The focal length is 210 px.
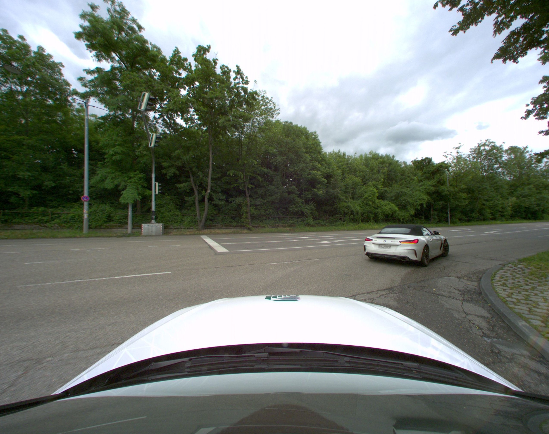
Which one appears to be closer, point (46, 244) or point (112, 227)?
point (46, 244)

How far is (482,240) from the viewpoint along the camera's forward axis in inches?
534

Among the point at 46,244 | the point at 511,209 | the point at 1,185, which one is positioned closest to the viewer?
the point at 46,244

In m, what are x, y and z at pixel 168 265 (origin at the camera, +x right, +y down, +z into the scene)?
(-3.36, 1.54, 6.74)

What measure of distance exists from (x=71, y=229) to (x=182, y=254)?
14.1 meters

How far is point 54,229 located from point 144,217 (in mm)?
5706

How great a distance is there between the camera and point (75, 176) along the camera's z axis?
1929cm

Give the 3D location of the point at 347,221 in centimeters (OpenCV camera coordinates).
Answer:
(940, 58, 2667)

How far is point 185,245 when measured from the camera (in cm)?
1144

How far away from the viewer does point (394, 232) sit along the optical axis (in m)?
6.91

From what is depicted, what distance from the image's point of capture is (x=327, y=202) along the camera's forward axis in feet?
83.6

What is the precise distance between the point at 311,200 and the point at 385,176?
48.8 feet

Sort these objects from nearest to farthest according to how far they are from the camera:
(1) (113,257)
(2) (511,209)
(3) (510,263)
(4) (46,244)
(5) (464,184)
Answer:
1. (3) (510,263)
2. (1) (113,257)
3. (4) (46,244)
4. (5) (464,184)
5. (2) (511,209)

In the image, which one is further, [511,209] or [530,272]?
[511,209]

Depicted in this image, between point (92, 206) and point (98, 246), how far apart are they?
28.4 ft

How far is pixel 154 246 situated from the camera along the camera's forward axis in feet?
36.3

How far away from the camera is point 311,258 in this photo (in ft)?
26.2

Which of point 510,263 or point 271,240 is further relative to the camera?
point 271,240

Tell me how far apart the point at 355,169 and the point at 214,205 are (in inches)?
896

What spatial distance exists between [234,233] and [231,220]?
8.46 feet

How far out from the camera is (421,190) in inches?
1199

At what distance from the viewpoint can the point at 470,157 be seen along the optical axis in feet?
115

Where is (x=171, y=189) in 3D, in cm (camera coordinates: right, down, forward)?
(-1115, -291, 2307)
